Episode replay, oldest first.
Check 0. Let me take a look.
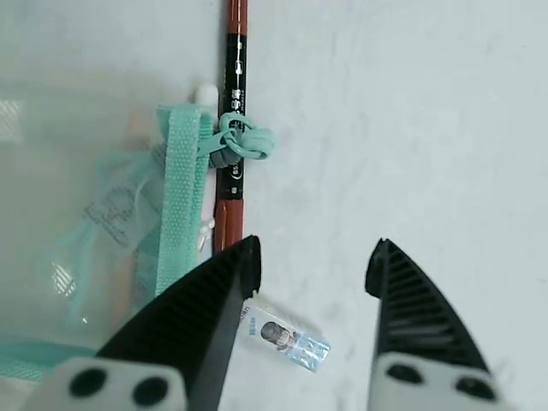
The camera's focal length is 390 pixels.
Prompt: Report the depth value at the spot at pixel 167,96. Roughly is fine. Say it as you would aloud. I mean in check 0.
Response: eighteen centimetres

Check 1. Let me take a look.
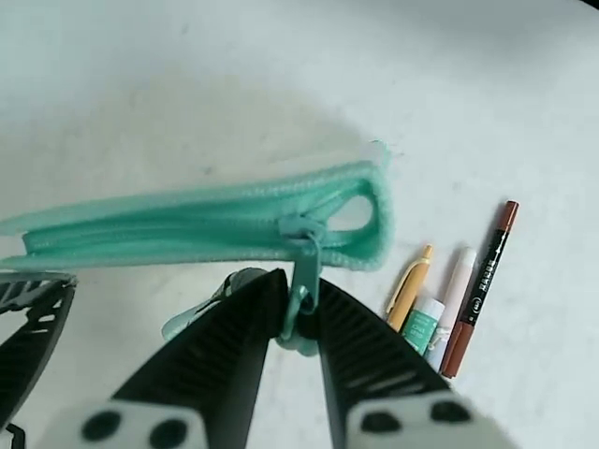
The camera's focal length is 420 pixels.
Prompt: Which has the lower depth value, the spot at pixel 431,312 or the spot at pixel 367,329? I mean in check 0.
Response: the spot at pixel 431,312

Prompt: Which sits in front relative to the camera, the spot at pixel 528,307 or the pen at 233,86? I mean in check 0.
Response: the pen at 233,86

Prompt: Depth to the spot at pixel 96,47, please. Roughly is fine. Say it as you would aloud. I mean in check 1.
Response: thirty-one centimetres

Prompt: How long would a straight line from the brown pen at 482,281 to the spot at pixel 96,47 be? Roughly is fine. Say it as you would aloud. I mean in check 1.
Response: thirty-three centimetres

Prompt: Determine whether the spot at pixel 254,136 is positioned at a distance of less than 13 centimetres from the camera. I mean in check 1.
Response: no

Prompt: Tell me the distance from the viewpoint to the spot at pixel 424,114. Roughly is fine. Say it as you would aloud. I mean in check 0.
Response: nineteen centimetres

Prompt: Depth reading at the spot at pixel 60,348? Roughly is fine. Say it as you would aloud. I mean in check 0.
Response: eighteen centimetres

